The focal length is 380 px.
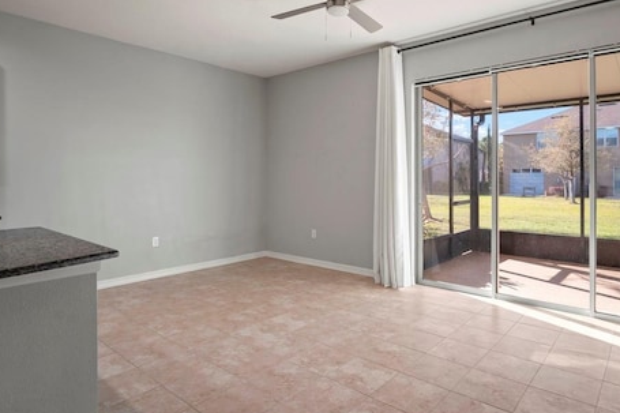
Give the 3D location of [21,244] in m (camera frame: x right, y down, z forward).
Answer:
(-1.43, 0.18, 2.07)

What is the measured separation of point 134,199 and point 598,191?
506 centimetres

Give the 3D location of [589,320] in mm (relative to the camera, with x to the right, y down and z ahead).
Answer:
(2520, 1026, 3207)

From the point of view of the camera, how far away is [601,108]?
124 inches

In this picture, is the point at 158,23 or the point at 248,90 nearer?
the point at 158,23

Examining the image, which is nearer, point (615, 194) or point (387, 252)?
point (615, 194)

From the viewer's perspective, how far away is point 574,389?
2.20m

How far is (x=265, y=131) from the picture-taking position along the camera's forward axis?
20.2ft

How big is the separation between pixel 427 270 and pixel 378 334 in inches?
69.2

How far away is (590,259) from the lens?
325 cm

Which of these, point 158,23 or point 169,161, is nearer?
point 158,23

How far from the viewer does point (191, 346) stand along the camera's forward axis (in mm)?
3021

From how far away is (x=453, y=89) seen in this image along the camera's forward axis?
4.22m

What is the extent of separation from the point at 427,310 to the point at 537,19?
304 centimetres

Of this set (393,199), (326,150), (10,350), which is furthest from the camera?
(326,150)

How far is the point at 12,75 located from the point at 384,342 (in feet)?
14.2

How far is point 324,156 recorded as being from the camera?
5348 mm

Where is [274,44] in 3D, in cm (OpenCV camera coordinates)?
(-41, -196, 445)

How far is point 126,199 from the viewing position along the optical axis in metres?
4.79

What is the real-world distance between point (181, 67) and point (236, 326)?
139 inches

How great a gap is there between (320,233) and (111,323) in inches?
108

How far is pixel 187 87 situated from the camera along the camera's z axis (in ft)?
17.0

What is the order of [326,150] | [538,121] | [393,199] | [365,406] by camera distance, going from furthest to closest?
1. [326,150]
2. [393,199]
3. [538,121]
4. [365,406]
